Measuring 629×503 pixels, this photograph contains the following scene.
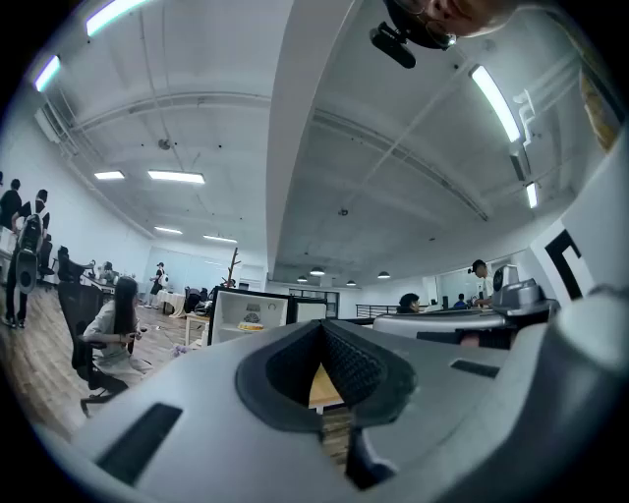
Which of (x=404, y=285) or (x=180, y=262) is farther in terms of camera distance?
(x=404, y=285)

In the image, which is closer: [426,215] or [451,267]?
[426,215]

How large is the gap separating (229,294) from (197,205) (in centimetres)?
462.5

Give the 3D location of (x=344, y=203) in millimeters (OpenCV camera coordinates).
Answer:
(664, -1051, 3344)

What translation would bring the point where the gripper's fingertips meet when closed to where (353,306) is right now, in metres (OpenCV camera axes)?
(1.525, 2.309, 5.658)

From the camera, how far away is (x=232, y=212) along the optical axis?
13.491 ft

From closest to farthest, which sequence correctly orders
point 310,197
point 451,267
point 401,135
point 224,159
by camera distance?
point 401,135 → point 224,159 → point 310,197 → point 451,267

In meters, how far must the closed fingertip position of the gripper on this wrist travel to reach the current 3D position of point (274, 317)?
0.915

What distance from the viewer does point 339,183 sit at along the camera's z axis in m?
2.824

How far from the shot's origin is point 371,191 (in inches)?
114.41

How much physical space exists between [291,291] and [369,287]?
3287mm

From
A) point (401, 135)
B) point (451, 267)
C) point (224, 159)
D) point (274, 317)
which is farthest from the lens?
point (451, 267)

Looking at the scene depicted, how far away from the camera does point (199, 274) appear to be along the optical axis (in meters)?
4.290

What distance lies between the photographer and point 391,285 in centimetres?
603.4

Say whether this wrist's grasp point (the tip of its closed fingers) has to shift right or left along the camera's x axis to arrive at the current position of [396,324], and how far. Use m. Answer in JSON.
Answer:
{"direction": "right", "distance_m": 0.052}

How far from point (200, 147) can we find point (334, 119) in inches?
97.36

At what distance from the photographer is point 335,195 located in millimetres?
3152

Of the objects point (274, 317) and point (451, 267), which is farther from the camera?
point (451, 267)

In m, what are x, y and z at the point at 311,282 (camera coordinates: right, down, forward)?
(-0.205, 1.404, 6.050)

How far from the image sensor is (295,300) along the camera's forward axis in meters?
0.749

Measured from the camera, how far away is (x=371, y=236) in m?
4.479

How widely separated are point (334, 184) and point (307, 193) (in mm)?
653

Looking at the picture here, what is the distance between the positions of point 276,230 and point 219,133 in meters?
1.972

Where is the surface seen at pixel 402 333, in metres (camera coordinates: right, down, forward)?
(0.061, 0.060, 0.087)

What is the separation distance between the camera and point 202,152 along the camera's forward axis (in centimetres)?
214.5

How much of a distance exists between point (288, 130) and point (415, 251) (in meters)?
5.587

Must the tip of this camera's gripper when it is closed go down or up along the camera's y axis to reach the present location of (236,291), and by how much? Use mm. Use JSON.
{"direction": "down", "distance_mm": 166}
